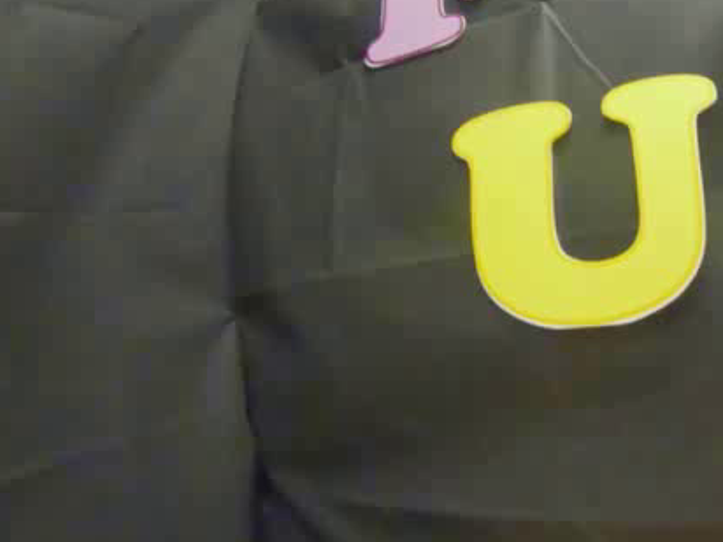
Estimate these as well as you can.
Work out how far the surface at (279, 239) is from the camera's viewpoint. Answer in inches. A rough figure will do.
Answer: Approximately 42 in.
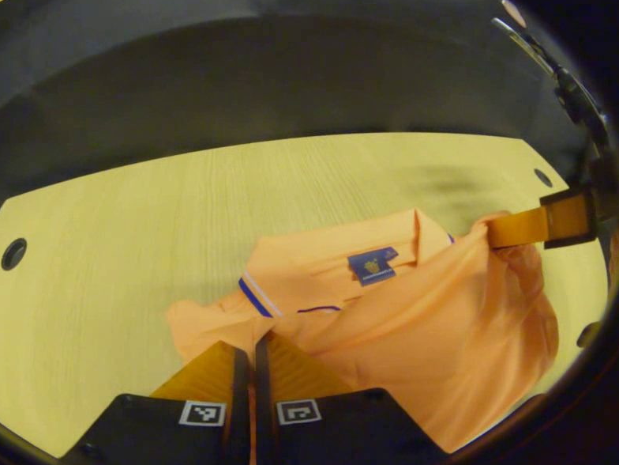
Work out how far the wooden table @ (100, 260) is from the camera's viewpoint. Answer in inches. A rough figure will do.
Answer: Approximately 9 in.
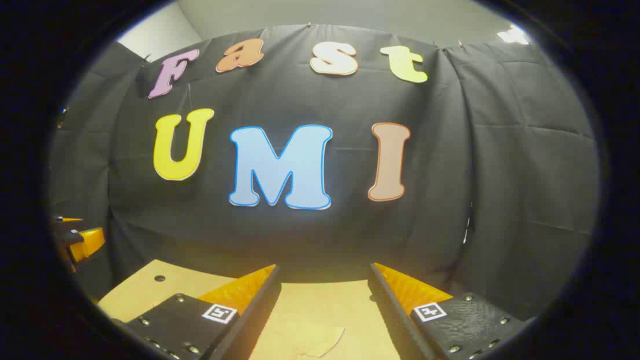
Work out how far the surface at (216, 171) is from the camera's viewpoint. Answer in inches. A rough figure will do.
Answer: Approximately 23 in.
